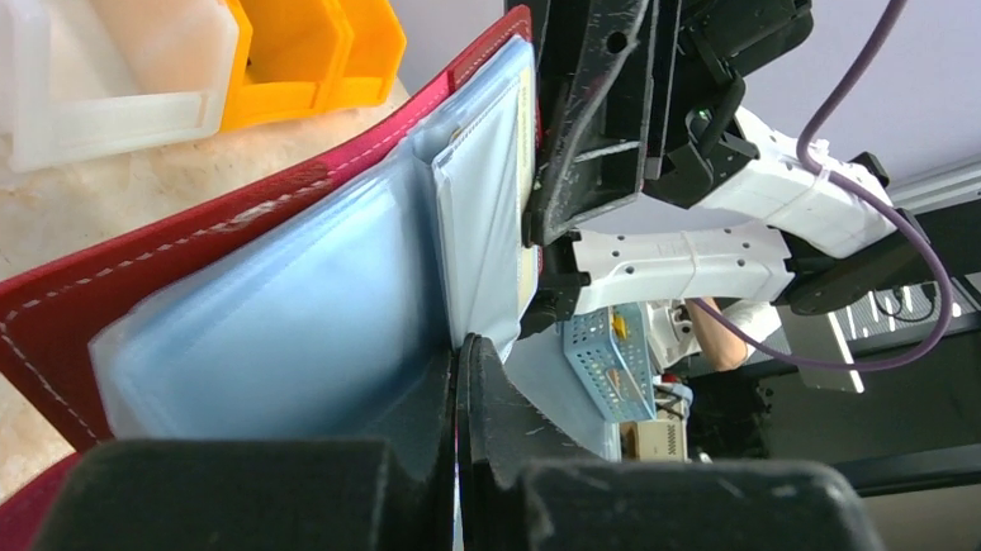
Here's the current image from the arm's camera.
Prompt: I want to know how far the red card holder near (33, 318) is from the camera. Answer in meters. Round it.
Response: ~0.08m

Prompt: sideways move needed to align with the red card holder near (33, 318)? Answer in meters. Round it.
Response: left 0.06m

